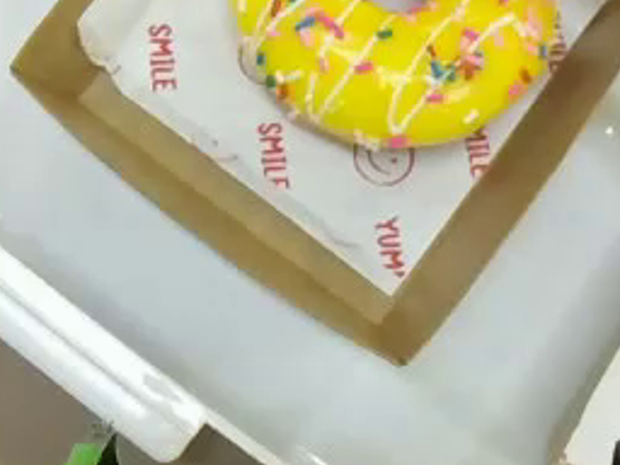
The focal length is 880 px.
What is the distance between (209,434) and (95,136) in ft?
0.297

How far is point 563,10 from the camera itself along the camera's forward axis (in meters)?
0.258

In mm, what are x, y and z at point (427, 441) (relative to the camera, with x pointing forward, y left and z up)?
(246, -34, -60)

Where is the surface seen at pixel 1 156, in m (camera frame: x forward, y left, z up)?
(0.243, 0.089, 0.022)

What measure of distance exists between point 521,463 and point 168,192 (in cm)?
12.9

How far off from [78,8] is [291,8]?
58 millimetres

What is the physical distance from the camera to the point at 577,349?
255 mm

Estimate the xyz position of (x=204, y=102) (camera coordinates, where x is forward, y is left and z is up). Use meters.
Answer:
(0.250, 0.030, 0.037)

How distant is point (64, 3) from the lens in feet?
0.734

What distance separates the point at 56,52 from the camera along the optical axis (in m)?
0.229

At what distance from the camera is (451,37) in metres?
0.229

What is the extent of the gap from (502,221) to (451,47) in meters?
0.050

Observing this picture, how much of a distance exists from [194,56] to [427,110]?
0.070 metres

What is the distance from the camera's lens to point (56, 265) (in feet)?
0.793

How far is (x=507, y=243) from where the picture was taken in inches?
10.12

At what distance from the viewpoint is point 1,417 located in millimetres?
243

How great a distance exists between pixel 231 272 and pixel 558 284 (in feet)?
0.319

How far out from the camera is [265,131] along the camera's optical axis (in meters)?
0.251
